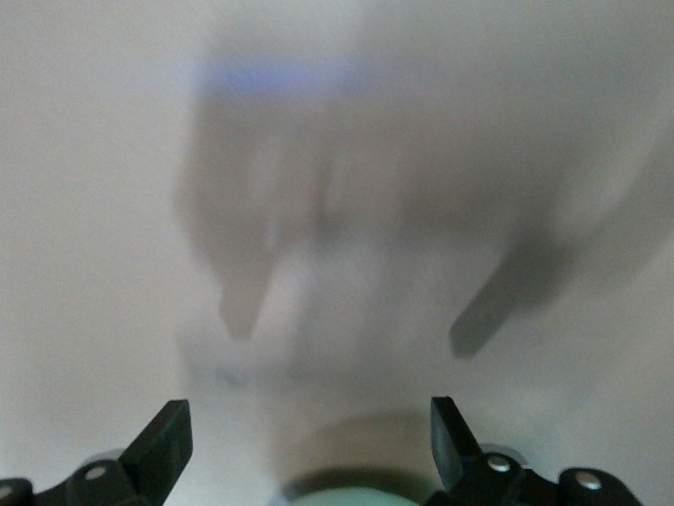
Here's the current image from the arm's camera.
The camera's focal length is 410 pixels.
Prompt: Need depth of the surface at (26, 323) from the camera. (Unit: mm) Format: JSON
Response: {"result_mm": 184}

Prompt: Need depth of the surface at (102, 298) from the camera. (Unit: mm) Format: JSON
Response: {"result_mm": 172}

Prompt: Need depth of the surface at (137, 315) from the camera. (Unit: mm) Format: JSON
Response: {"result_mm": 175}

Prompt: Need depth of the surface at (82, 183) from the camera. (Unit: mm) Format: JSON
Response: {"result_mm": 144}

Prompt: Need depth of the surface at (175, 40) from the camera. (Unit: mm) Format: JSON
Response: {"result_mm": 116}

